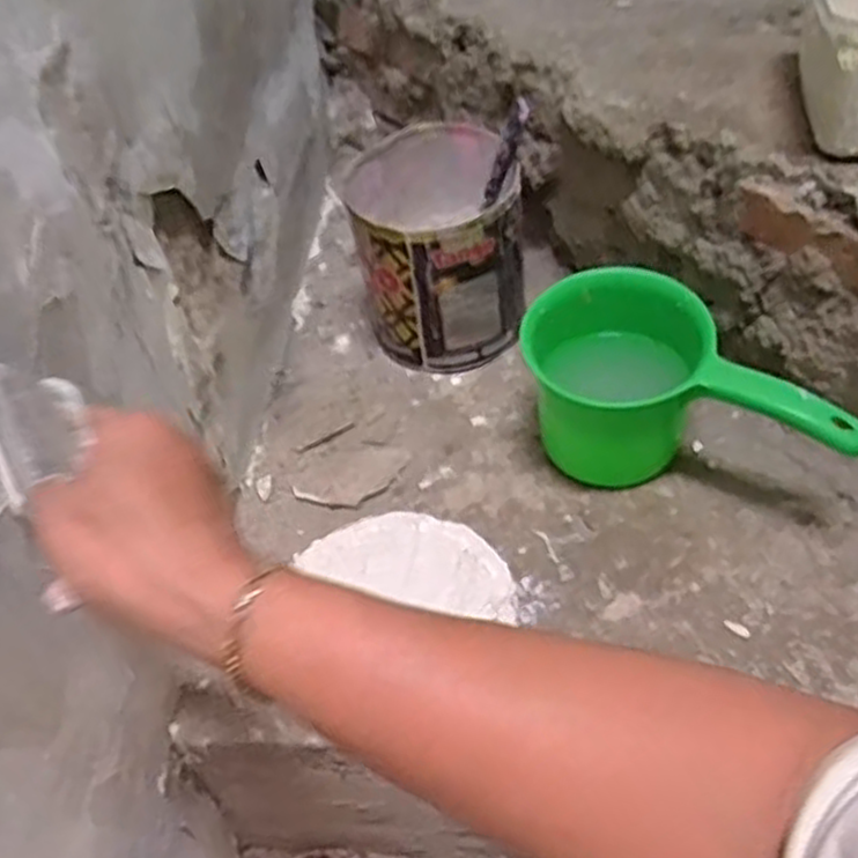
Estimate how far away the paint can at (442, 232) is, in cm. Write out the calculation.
Edges: (431, 121), (431, 372)
Physical size ≈ 22.1 cm
Apparent size = 372 − 121 = 251 px
Focal length ≈ 900 px
Distance from the camera = focal length × physical size / apparent size = 900 × 22.1 / 251 = 79.2 cm
